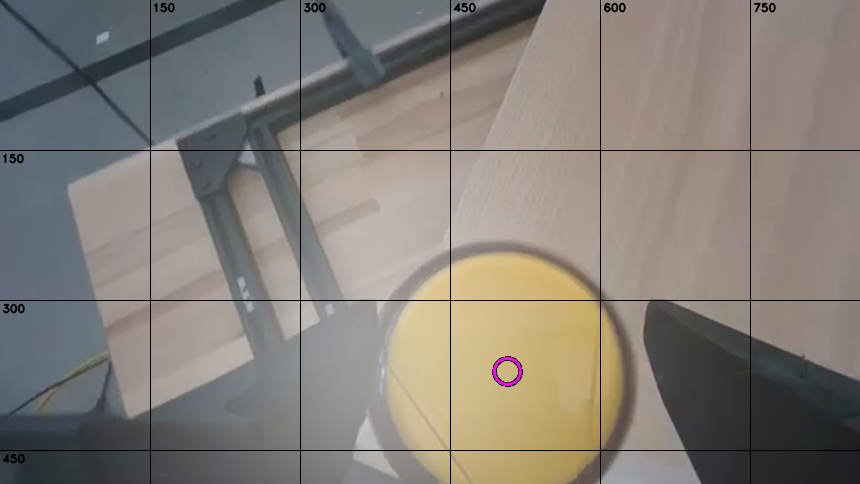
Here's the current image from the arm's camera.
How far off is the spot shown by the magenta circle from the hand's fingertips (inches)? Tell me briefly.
roughly 0.7 inches

